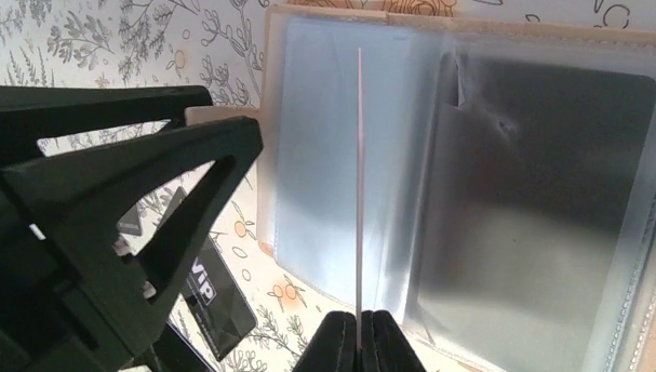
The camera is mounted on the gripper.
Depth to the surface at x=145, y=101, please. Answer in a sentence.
In this image, the depth of the surface at x=145, y=101 is roughly 0.161 m.
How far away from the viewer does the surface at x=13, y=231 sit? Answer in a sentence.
In this image, the depth of the surface at x=13, y=231 is roughly 0.103 m.
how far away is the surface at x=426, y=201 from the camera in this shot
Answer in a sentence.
In this image, the depth of the surface at x=426, y=201 is roughly 0.138 m.
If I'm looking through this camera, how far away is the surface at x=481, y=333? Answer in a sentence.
From where the picture was taken, the surface at x=481, y=333 is about 0.135 m away.
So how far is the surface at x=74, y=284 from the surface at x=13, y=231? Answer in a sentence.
From the surface at x=74, y=284 to the surface at x=13, y=231 it is 0.023 m.
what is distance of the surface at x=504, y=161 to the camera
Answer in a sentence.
Looking through the camera, the surface at x=504, y=161 is about 0.119 m away.
